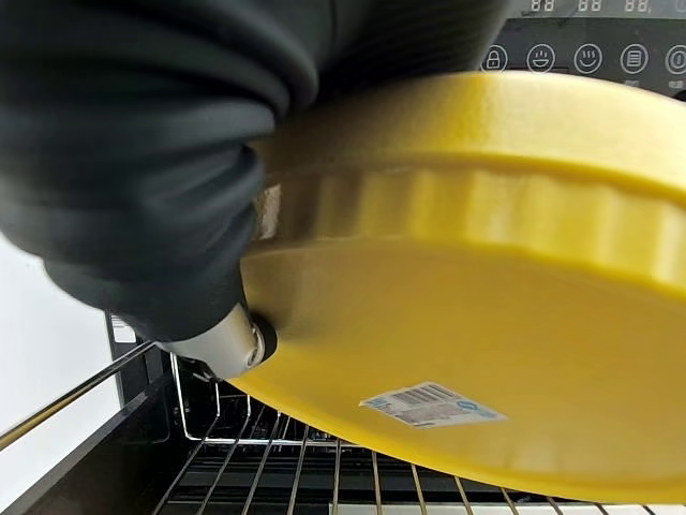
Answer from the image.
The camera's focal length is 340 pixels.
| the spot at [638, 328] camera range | 7.5 cm |
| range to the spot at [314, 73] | 6.0 cm |
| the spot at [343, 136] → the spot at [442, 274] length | 3.8 cm |
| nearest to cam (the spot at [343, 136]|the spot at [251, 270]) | The spot at [343, 136] |
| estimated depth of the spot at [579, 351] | 9.1 cm |
